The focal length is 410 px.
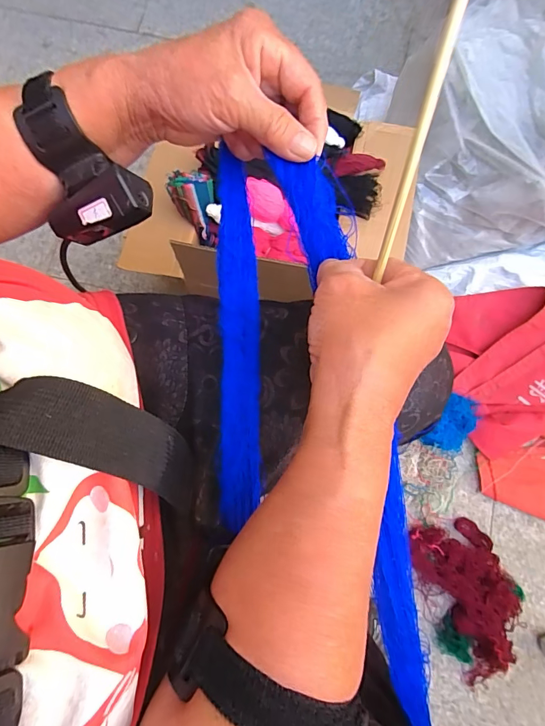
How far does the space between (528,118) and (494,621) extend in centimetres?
76.0

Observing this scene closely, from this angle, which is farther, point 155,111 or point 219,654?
point 155,111

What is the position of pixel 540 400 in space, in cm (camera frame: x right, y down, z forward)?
(44.4, 6.2, 67.4)

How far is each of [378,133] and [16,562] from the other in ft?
2.22

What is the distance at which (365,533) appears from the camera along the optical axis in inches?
6.54

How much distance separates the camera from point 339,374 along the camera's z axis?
0.18 metres

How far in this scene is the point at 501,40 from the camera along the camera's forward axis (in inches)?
22.50

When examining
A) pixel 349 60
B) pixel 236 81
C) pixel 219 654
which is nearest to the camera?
pixel 219 654

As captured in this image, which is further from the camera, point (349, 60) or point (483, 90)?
point (349, 60)

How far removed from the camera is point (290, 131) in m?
0.25

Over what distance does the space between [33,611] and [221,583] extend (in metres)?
0.07

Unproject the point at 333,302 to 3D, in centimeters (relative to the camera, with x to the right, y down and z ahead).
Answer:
(3.0, -3.0, 19.7)

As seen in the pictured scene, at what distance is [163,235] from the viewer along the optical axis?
2.008 feet

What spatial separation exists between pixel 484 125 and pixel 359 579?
2.297ft

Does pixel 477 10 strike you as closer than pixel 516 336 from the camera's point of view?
Yes

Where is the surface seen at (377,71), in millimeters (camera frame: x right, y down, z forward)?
(213, -594, 827)

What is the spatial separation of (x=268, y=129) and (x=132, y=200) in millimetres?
97

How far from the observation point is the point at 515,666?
0.65 metres

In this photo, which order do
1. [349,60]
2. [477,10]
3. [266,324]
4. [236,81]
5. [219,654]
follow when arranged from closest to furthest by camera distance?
[219,654]
[236,81]
[266,324]
[477,10]
[349,60]

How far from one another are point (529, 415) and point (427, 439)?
0.644 feet

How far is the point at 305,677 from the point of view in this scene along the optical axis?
0.487 feet

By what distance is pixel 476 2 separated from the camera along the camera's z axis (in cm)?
57.4

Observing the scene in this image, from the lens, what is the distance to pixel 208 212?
55.9cm
